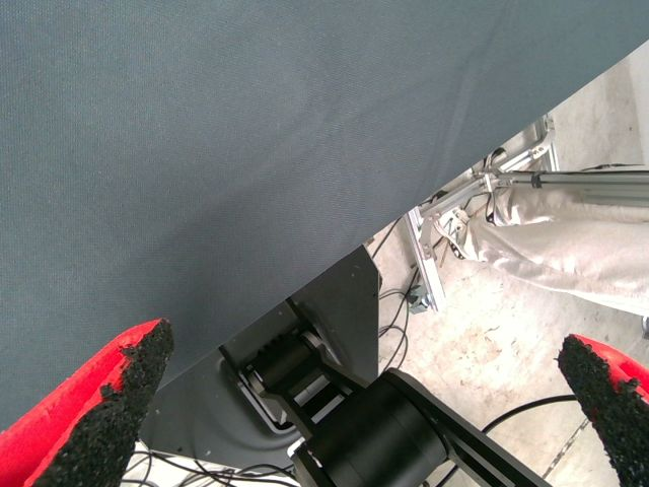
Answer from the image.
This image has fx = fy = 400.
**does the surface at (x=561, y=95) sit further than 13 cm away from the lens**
Yes.

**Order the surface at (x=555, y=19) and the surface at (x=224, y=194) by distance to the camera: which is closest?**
The surface at (x=224, y=194).

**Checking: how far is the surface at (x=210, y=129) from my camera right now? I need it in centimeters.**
Approximately 18.5 cm.

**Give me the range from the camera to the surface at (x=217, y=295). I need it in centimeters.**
Approximately 19.9 cm.

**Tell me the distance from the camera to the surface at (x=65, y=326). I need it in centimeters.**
Approximately 16.9 cm.

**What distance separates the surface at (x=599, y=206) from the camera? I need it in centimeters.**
Approximately 103.2 cm.

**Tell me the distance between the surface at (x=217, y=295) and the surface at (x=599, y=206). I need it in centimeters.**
Approximately 114.0 cm.

